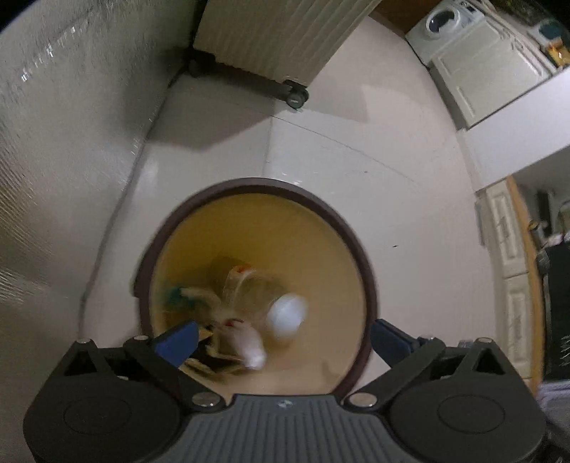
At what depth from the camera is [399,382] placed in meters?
0.067

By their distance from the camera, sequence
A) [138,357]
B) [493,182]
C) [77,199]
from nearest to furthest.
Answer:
[138,357]
[77,199]
[493,182]

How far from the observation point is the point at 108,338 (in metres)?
0.379

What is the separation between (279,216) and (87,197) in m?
0.262

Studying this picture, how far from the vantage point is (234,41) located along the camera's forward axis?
493mm

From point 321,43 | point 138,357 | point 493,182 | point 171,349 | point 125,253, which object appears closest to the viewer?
point 138,357

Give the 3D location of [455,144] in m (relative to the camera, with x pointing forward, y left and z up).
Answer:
(1.251, -1.026, 0.698)

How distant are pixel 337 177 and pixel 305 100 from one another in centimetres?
26.0

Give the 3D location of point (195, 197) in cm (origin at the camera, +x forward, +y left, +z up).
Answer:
(23.2, 8.2, 5.8)

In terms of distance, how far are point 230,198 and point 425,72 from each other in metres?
2.297

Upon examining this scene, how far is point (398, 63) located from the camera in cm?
130.8

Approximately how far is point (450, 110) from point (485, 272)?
122.0 centimetres

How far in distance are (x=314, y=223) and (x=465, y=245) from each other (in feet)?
3.236

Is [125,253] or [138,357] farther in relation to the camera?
[125,253]

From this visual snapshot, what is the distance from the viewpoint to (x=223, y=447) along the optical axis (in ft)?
0.145

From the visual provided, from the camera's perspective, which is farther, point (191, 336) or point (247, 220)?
point (247, 220)

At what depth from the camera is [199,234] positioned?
0.970 feet

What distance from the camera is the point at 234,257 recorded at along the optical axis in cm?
37.8

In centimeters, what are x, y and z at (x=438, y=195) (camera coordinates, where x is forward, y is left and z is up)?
(94.7, -63.7, 26.9)

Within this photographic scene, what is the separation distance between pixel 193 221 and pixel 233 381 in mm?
202

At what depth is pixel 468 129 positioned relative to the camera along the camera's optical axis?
49.39 inches

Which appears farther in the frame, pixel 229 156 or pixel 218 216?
pixel 229 156

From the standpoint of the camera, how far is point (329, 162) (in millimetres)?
702
